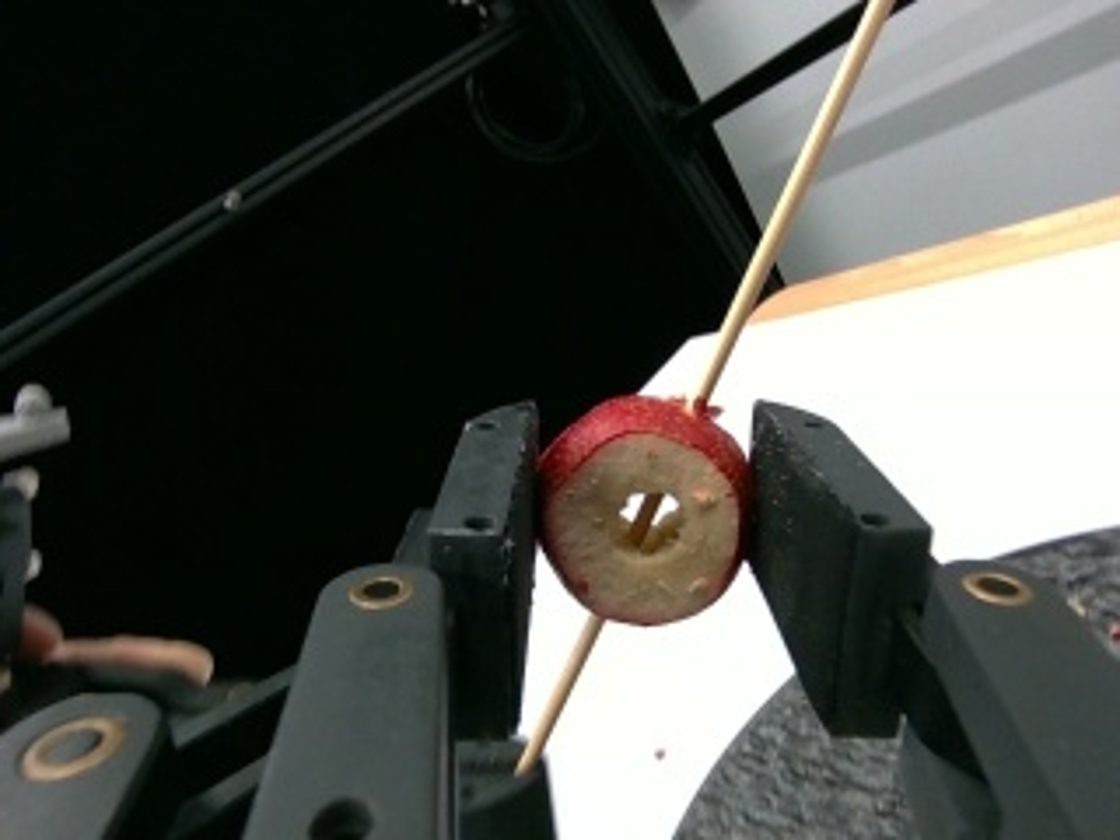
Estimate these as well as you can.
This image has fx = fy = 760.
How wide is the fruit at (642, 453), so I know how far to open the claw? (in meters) About 0.023 m.
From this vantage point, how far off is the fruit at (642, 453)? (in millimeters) About 86 mm.
